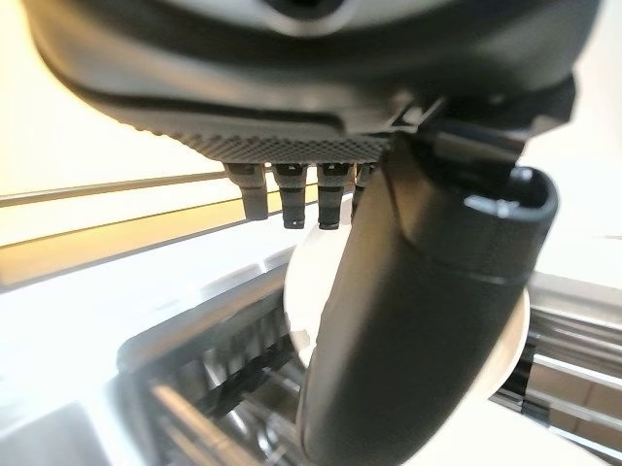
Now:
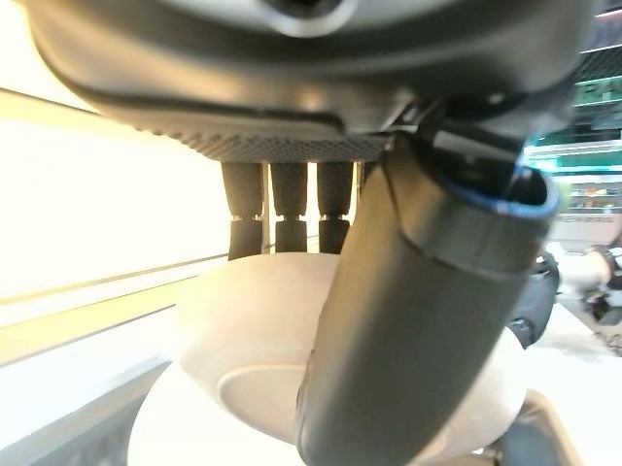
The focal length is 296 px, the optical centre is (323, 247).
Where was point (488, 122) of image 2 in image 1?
on the gripper
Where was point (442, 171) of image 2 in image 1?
on the gripper
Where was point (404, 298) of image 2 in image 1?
on the gripper
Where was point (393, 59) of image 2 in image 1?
on the gripper
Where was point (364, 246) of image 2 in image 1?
moved
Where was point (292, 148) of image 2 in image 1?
on the gripper
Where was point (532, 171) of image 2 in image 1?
on the gripper
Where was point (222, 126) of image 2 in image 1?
on the gripper
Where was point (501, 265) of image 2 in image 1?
on the gripper
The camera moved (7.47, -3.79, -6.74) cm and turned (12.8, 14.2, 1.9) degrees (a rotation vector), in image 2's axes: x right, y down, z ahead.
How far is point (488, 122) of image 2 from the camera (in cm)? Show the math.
Match in image 1: it moves with the camera, so can't triangulate
Estimated depth ≈ 5.3 cm
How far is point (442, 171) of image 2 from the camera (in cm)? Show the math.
Match in image 1: it moves with the camera, so can't triangulate
Estimated depth ≈ 5.5 cm
